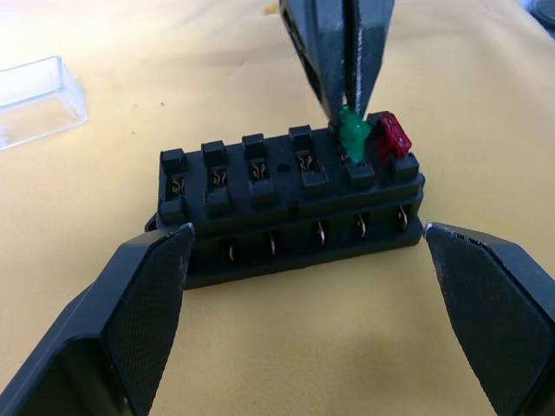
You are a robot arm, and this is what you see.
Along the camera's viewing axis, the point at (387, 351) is 4.0 inches out.
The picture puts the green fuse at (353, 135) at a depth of 4.2 inches.
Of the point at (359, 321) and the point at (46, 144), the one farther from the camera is the point at (46, 144).
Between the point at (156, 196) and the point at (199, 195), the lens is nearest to the point at (199, 195).
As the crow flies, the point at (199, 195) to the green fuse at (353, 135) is 2.2 inches.
